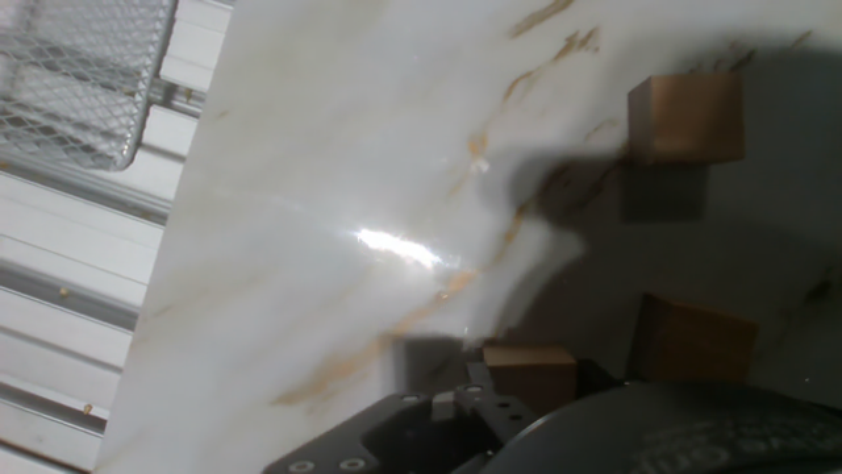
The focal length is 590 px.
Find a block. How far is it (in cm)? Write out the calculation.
Position in the image: (686, 105)
Edge pixels: (684, 75), (687, 162)
Apparent size = sqrt((687 - 684)**2 + (162 - 75)**2) = 87 px
Real size ~ 2.9 cm
Depth = focal length * real size / apparent size = 590 * 2.9 / 87 = 19.7 cm
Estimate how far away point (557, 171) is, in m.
0.232
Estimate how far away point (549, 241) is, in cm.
23.3
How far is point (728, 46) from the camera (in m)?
0.227
